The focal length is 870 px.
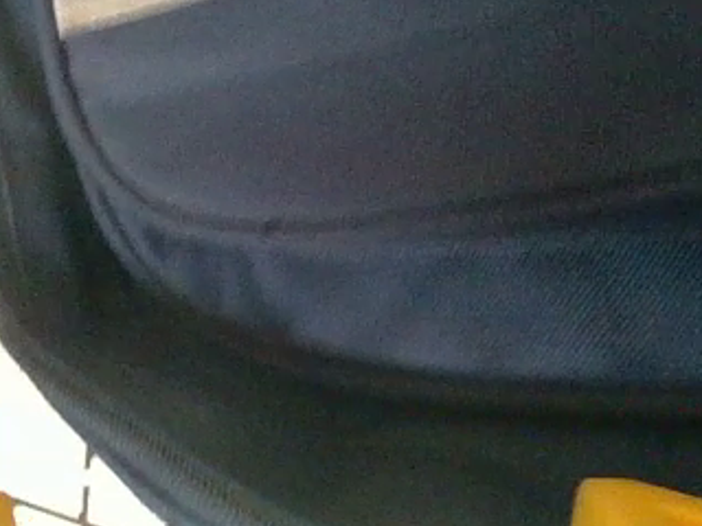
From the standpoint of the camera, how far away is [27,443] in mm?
280

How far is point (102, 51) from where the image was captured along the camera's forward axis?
0.18 meters

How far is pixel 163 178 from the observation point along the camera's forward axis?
0.589ft

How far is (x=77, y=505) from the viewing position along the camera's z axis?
10.58 inches

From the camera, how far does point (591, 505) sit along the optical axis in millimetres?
93

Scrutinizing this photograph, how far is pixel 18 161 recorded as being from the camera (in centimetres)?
21.1
